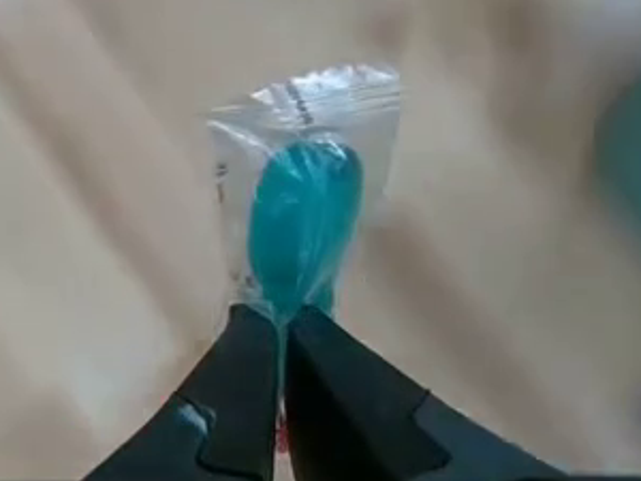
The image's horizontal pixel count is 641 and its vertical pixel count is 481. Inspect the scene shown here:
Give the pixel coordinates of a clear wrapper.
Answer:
[298, 212]

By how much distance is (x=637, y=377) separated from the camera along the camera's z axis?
24.4 cm

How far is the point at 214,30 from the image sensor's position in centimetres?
25.3

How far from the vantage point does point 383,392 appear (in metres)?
0.078

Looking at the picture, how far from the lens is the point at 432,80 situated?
0.834 ft

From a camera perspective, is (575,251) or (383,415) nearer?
(383,415)

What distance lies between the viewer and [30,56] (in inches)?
9.78

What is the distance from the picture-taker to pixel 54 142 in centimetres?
24.5

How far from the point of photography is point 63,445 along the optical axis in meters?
0.232

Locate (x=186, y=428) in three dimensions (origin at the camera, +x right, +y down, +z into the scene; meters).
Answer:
(-0.013, 0.018, 0.066)

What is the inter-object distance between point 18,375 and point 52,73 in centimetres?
11.1

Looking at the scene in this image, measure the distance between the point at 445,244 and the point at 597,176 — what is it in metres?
0.057

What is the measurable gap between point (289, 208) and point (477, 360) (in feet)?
0.498

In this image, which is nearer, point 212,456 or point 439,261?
point 212,456

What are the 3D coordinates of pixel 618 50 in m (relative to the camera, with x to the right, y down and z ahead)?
(0.103, -0.067, 0.259)

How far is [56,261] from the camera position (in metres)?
0.239

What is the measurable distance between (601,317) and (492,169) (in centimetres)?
6.1
